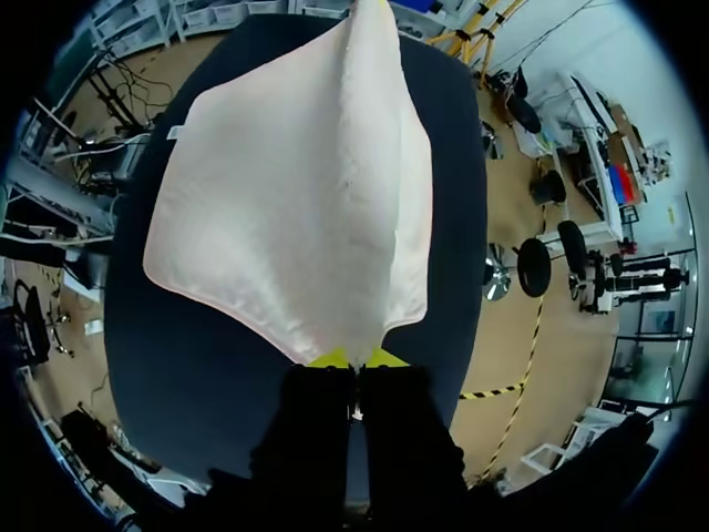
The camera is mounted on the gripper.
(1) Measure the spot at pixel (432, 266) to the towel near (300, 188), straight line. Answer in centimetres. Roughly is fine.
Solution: Just about 24 centimetres.
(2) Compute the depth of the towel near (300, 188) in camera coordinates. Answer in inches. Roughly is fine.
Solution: It's roughly 9 inches from the lens.
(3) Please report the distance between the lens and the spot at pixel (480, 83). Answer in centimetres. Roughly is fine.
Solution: About 139 centimetres from the camera.
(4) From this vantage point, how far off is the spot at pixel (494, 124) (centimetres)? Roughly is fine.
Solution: That's 142 centimetres.
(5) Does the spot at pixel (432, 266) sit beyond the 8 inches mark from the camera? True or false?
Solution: true
